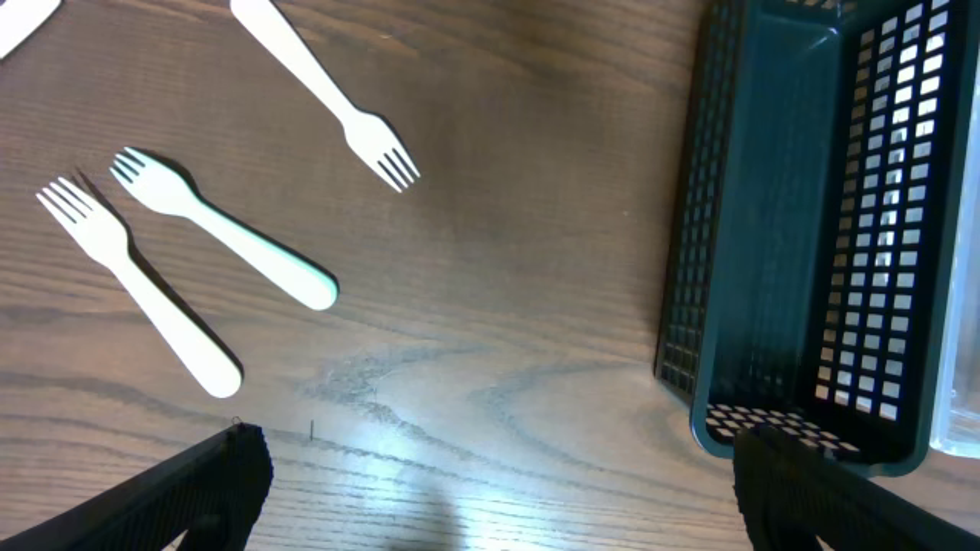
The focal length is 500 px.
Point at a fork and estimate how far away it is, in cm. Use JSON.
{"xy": [94, 227], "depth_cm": 30.1}
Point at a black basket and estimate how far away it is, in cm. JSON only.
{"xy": [835, 81], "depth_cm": 34.1}
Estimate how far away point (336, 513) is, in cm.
31.5
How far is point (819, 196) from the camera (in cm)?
34.0
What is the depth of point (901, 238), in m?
0.278
